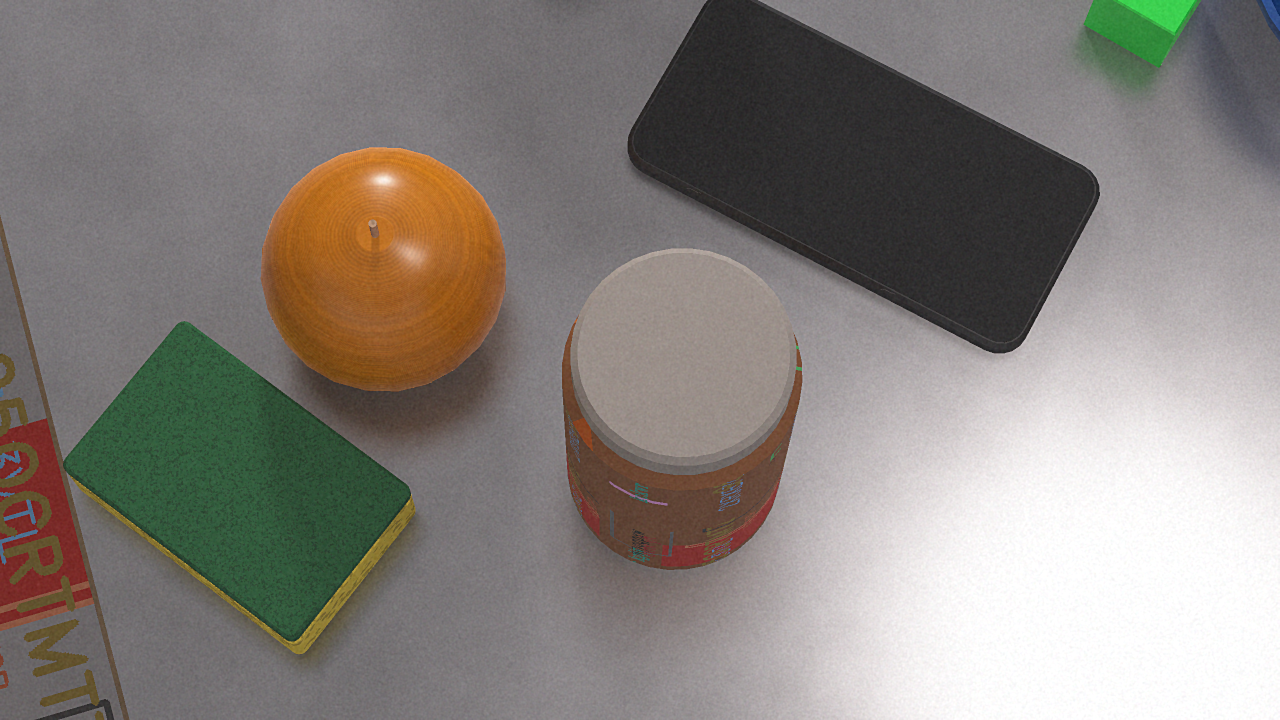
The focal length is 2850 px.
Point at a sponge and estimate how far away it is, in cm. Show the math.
Location: (241, 486)
Edges: (120, 393), (363, 578)
Size in pixels = sqrt((363 - 120)^2 + (578 - 393)^2) = 305 px
Actual size ≈ 9.7 cm
Depth = focal length * actual size / size in pixels = 2850 * 9.7 / 305 = 90.6 cm
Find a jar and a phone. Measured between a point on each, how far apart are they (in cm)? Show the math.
Jar: at (679, 407), depth ≈ 79.5 cm
Phone: at (864, 171), depth ≈ 95.0 cm
Offset across the image ≈ 9.9 cm
Depth offset = 95.0 - 79.5 = 15.5 cm
Straight-line distance = sqrt(offset across the image^2 + depth offset^2) = sqrt(9.9^2 + 15.5^2) = 18.4 cm
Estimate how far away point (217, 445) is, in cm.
90.1
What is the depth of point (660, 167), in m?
0.950
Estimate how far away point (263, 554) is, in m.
0.891
